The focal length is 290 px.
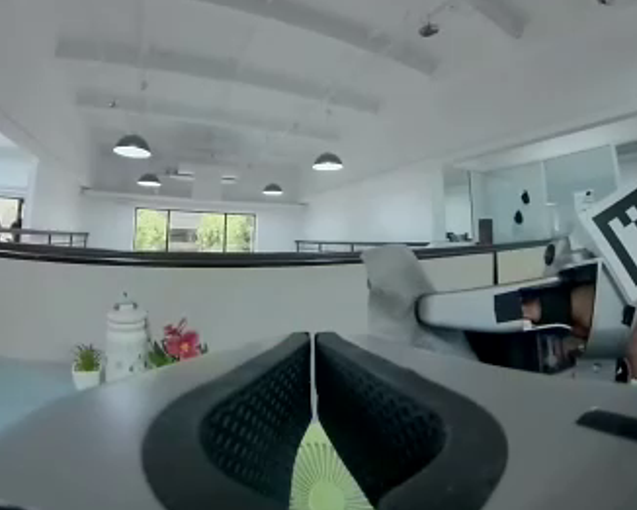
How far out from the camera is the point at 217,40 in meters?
3.050

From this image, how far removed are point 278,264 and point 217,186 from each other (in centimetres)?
549.1

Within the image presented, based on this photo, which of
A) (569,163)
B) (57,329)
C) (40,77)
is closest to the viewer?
(57,329)

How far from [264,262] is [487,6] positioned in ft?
11.640

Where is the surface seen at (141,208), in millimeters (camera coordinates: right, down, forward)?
(-3523, -823, 5259)

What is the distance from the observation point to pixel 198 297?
674 millimetres

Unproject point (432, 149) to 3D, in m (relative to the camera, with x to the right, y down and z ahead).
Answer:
(1.809, -1.592, 4.228)

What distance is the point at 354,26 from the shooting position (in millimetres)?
2937

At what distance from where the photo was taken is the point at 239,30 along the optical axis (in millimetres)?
2876

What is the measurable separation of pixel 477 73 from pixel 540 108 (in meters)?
1.116

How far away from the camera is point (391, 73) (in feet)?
12.555

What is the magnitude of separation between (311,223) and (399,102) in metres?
3.466

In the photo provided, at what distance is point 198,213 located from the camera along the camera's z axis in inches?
223.47

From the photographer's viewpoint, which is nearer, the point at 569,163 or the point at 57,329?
the point at 57,329

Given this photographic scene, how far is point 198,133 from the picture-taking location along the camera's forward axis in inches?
212.55

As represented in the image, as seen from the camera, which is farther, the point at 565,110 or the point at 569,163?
the point at 569,163

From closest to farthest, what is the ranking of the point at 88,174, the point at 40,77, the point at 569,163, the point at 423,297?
the point at 423,297, the point at 40,77, the point at 569,163, the point at 88,174

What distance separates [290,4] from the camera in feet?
8.392

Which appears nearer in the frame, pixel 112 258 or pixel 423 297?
pixel 423 297

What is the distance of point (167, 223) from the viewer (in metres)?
5.450

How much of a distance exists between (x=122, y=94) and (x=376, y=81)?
427.4 centimetres

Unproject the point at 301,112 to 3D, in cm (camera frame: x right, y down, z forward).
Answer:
(-29.4, -259.4, 492.9)

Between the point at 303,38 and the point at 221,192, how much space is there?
3.641 m
